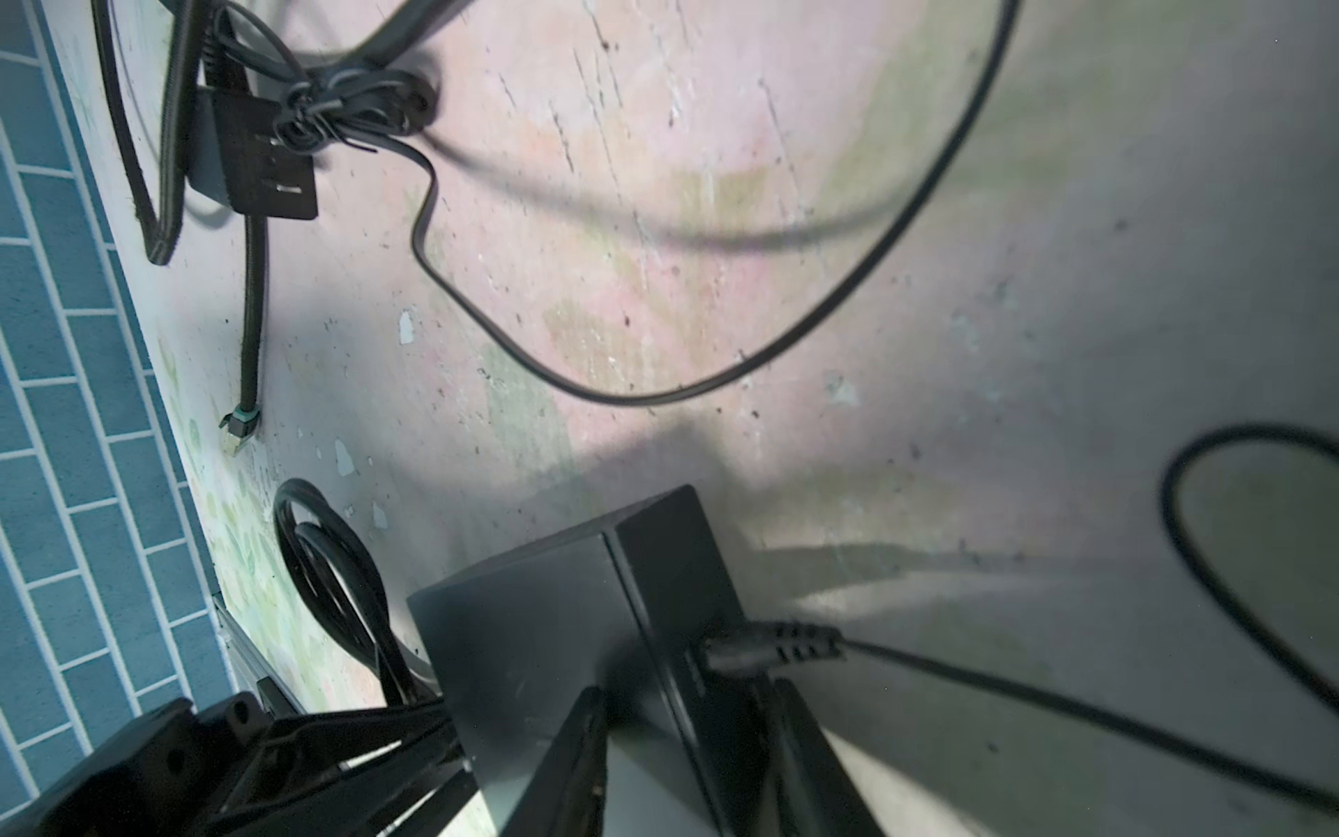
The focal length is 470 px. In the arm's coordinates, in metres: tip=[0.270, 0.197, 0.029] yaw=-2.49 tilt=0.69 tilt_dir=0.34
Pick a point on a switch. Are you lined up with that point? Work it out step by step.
Switch: at (528, 637)
Spot straight below the gripper: (676, 707)
Error right in the image ≈ -0.029 m
Error up in the image ≈ 0.010 m
Image right, in the arm's axes = (cos(yaw), sin(yaw)) = (cos(-2.49), sin(-2.49)) = (-0.795, -0.606)
Image up, in the arm's axes = (-sin(yaw), cos(yaw)) = (0.606, -0.795)
Move = error right · image right + error up · image up = -0.029 · (-0.795, -0.606) + 0.010 · (0.606, -0.795) = (0.029, 0.010) m
New position = tip + move = (0.270, 0.197) + (0.029, 0.010) = (0.299, 0.207) m
Length of the move = √(0.029² + 0.010²) = 0.031 m
Lined up (within 0.02 m)? 0.031 ≥ 0.02, so no
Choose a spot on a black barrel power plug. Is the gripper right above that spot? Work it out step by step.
Black barrel power plug: at (768, 646)
Spot straight below the gripper: (676, 707)
Error right in the image ≈ 0.017 m
Error up in the image ≈ 0.019 m
Image right, in the arm's axes = (cos(yaw), sin(yaw)) = (cos(-2.49), sin(-2.49)) = (-0.795, -0.606)
Image up, in the arm's axes = (-sin(yaw), cos(yaw)) = (0.606, -0.795)
Move = error right · image right + error up · image up = 0.017 · (-0.795, -0.606) + 0.019 · (0.606, -0.795) = (-0.002, -0.025) m
New position = tip + move = (0.270, 0.197) + (-0.002, -0.025) = (0.268, 0.172) m
Length of the move = √((-0.002)² + (-0.025)²) = 0.025 m
Lined up (within 0.02 m)? 0.025 ≥ 0.02, so no
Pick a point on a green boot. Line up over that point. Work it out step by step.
Green boot: at (239, 427)
Spot straight below the gripper: (676, 707)
Error right in the image ≈ -0.322 m
Error up in the image ≈ 0.004 m
Image right, in the arm's axes = (cos(yaw), sin(yaw)) = (cos(-2.49), sin(-2.49)) = (-0.795, -0.606)
Image up, in the arm's axes = (-sin(yaw), cos(yaw)) = (0.606, -0.795)
Move = error right · image right + error up · image up = -0.322 · (-0.795, -0.606) + 0.004 · (0.606, -0.795) = (0.258, 0.192) m
New position = tip + move = (0.270, 0.197) + (0.258, 0.192) = (0.528, 0.389) m
Length of the move = √(0.258² + 0.192²) = 0.322 m
Lined up before the move (within 0.02 m)? 0.322 ≥ 0.02, so no
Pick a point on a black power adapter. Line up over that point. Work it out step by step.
Black power adapter: at (253, 166)
Spot straight below the gripper: (676, 707)
Error right in the image ≈ -0.174 m
Error up in the image ≈ 0.114 m
Image right, in the arm's axes = (cos(yaw), sin(yaw)) = (cos(-2.49), sin(-2.49)) = (-0.795, -0.606)
Image up, in the arm's axes = (-sin(yaw), cos(yaw)) = (0.606, -0.795)
Move = error right · image right + error up · image up = -0.174 · (-0.795, -0.606) + 0.114 · (0.606, -0.795) = (0.207, 0.015) m
New position = tip + move = (0.270, 0.197) + (0.207, 0.015) = (0.477, 0.212) m
Length of the move = √(0.207² + 0.015²) = 0.208 m
Lined up before the move (within 0.02 m)? 0.208 ≥ 0.02, so no
